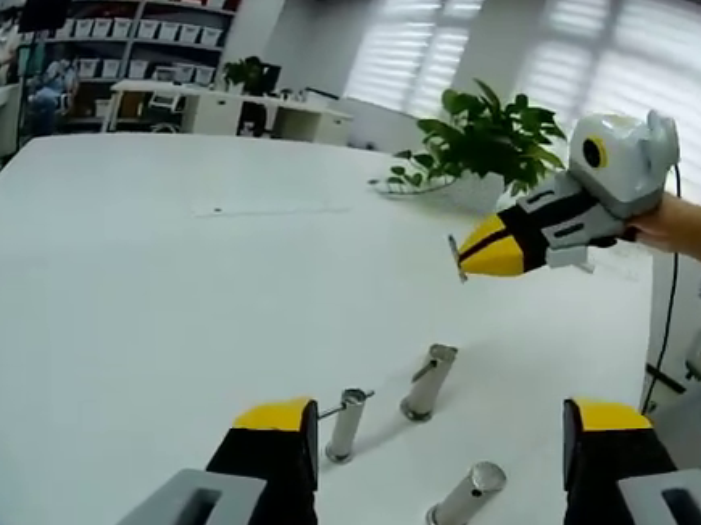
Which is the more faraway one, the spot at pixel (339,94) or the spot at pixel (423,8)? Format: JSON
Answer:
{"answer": "spot at pixel (339,94)"}
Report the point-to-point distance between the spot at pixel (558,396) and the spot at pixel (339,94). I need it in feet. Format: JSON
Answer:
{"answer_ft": 14.8}
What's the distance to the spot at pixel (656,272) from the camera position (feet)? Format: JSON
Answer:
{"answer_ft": 5.1}
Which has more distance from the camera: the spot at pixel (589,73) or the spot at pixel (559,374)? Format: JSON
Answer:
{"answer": "spot at pixel (589,73)"}
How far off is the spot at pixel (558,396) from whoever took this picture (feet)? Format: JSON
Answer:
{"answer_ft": 0.9}
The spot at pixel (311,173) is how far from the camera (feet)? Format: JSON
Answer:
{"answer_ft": 2.7}
